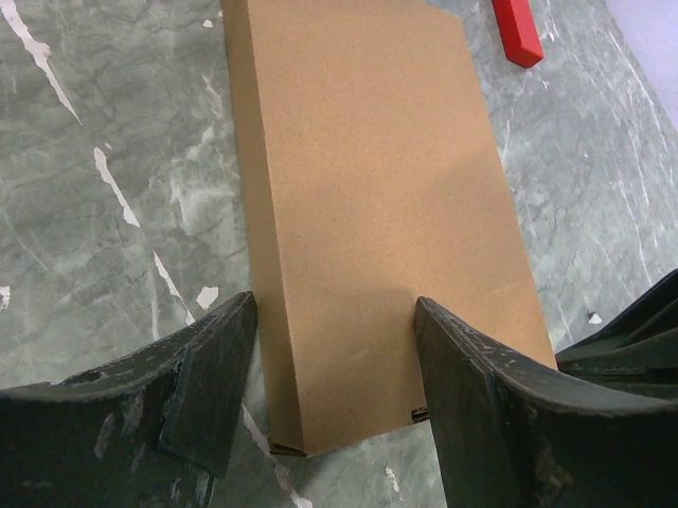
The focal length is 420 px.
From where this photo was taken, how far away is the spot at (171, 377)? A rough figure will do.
about 8 cm

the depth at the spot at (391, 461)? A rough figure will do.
about 17 cm

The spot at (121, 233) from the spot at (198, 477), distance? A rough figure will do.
about 8 cm

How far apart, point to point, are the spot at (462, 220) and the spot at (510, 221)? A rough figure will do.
about 3 cm

